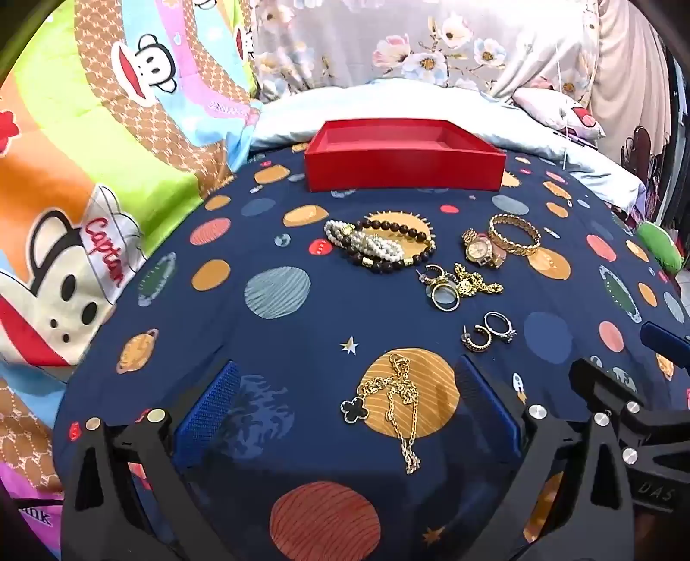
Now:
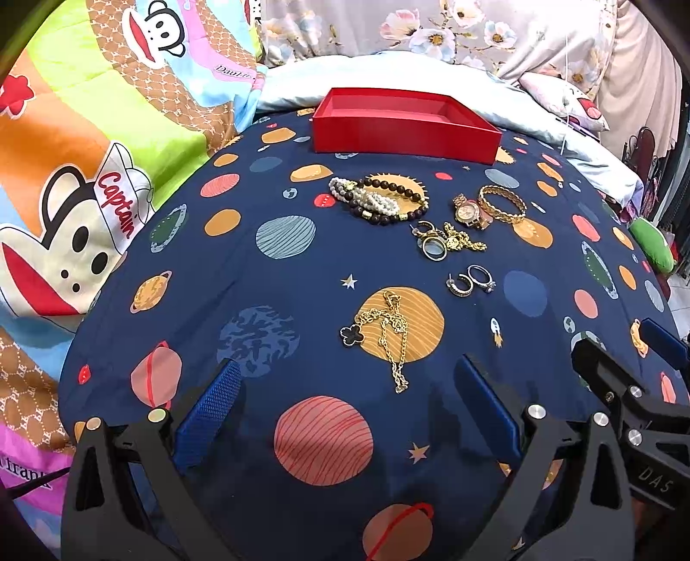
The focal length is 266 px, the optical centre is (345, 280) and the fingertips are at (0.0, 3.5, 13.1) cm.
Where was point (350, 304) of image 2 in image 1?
[351, 373]
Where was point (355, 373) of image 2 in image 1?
[360, 452]
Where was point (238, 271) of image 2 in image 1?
[227, 332]
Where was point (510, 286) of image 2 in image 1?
[531, 331]
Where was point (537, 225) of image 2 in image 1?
[553, 253]
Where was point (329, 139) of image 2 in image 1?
[324, 176]
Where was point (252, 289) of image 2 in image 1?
[241, 354]
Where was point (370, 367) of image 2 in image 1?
[376, 445]
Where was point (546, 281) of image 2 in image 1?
[569, 318]
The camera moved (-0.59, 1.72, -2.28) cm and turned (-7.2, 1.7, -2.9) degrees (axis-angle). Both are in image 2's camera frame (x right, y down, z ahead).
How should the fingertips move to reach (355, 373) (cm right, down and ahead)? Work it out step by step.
Same point in image 1: (360, 452)
Lens distortion: too large to triangulate
Depth by eye: about 13.7 cm
Right of the camera: about 0.6 cm
Down from the camera: about 5.0 cm
Offset = (right, down, depth) - fingertips = (0.6, 5.0, 13.7) - (0.0, 3.5, 13.1) = (0.6, 1.5, 0.6) cm
Between the fingers? maybe
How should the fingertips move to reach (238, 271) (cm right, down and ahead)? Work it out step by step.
Same point in image 1: (227, 332)
Lens distortion: too large to triangulate
Depth by eye: about 18.4 cm
Right of the camera: about -7.8 cm
Down from the camera: about -0.7 cm
Offset = (right, down, depth) - fingertips = (-7.8, -0.7, 18.4) - (0.0, 3.5, 13.1) = (-7.8, -4.2, 5.3) cm
Between the fingers? no
